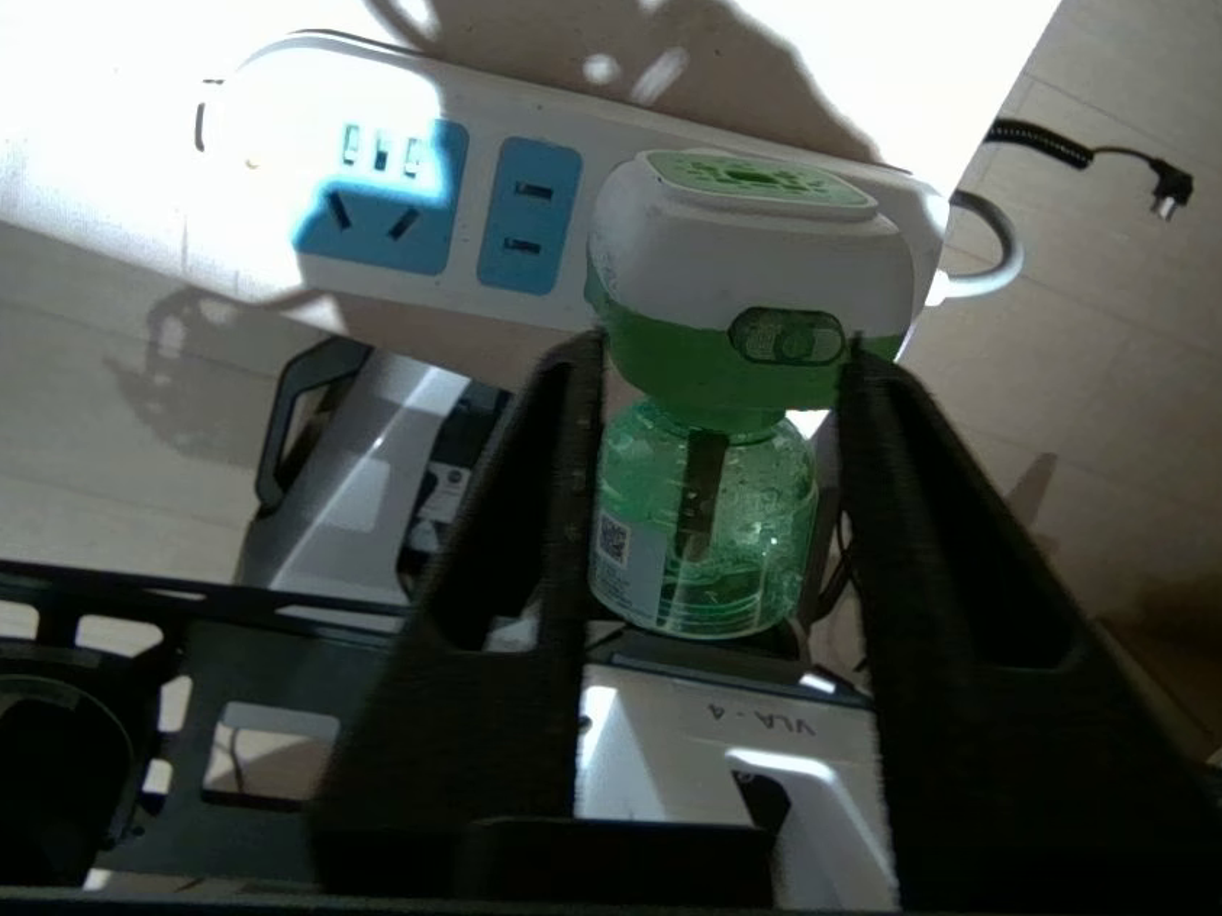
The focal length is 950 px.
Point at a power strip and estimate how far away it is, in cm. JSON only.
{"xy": [421, 167], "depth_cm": 20.9}
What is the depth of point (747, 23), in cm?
23.4
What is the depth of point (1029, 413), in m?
1.185
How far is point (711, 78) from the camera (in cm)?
23.8
